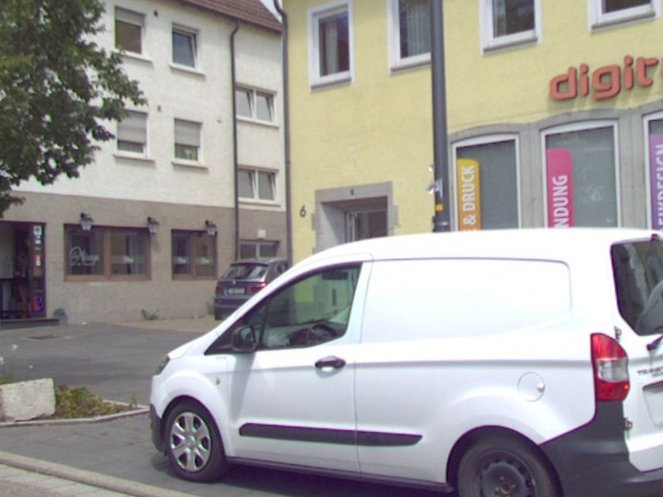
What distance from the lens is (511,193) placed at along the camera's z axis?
631 inches

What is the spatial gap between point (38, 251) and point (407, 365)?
18.2 metres

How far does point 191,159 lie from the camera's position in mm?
26201

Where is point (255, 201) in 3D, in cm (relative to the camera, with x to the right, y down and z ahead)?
(-235, -138, 2803)

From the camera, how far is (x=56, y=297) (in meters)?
22.1

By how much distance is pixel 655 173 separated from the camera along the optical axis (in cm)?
1434

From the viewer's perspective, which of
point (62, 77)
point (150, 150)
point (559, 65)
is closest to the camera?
point (62, 77)

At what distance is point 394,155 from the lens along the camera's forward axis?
17.5 metres

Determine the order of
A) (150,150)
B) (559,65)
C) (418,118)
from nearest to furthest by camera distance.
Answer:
(559,65), (418,118), (150,150)

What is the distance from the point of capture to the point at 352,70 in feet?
59.6

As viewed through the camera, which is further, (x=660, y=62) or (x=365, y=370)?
(x=660, y=62)

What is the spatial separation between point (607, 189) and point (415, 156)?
3.80 meters

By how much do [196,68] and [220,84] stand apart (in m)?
0.90

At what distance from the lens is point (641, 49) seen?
14.5 metres

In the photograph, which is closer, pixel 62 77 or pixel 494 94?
pixel 62 77

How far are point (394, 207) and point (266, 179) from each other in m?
12.0

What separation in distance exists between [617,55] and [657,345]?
10947mm

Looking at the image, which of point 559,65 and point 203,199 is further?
point 203,199

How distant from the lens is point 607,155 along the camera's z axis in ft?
49.1

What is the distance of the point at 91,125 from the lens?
10702 millimetres

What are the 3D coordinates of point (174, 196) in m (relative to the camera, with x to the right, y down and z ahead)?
(-4.34, -1.41, 25.25)

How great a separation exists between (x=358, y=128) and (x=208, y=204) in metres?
9.23

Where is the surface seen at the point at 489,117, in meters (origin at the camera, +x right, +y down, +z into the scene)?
(2.80, -2.25, 16.20)
